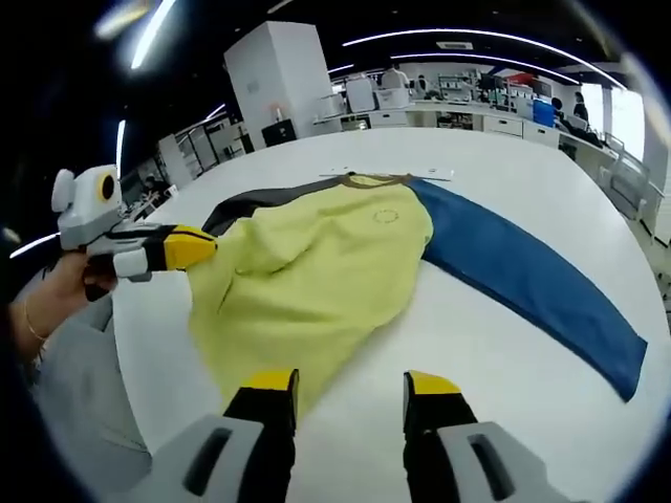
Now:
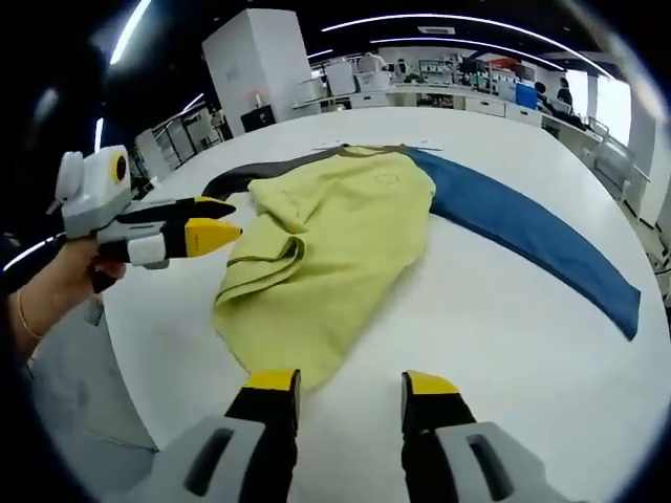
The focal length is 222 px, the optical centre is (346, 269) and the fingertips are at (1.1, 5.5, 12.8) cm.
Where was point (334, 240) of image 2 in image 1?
[320, 286]
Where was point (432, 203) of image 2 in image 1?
[426, 250]
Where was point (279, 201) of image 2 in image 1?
[270, 241]
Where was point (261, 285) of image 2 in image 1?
[244, 324]
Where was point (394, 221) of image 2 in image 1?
[382, 269]
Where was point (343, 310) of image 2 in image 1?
[317, 361]
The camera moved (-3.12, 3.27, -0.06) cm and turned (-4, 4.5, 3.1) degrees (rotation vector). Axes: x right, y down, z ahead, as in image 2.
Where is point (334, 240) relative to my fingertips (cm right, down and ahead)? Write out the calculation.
Match in image 1: (320, 286)
Lens distortion: small
With the camera's turn undone = (320, 286) rotated by (4, -4.5, -3.1) degrees = (303, 272)
Shift in y = 272 − 240 = 32 px
Pixels from centre = 272 − 269 = 3 px
Depth = (focal length × move down − pixels from centre × move ahead) / shift = (222 × 3.27 − 3 × (-0.06)) / 32 = (725.94 − (-0.18)) / 32 = 726.12 / 32 = 22.7 cm
Right of the camera = (x − centre x) × depth / focal length = (334 − 346) × 22.7 / 222 = -1.2 cm
Down from the camera = (y − centre y) × depth / focal length = (240 − 269) × 22.7 / 222 = -3.0 cm
From the fingertips = (right, down, depth) − fingertips = (-1.2, -3.0, 22.7) − (1.1, 5.5, 12.8) = (-2.3, -8.5, 9.9) cm
Between the fingers? no
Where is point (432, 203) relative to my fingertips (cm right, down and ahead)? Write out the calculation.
Match in image 1: (426, 250)
Lens distortion: too large to triangulate
Depth by eye ≈ 22.6 cm
Right of the camera ≈ 9.6 cm
Down from the camera ≈ -7.3 cm
From the fingertips = (right, down, depth) − fingertips = (9.6, -7.3, 22.6) − (1.1, 5.5, 12.8) = (8.5, -12.8, 9.8) cm
Between the fingers? no
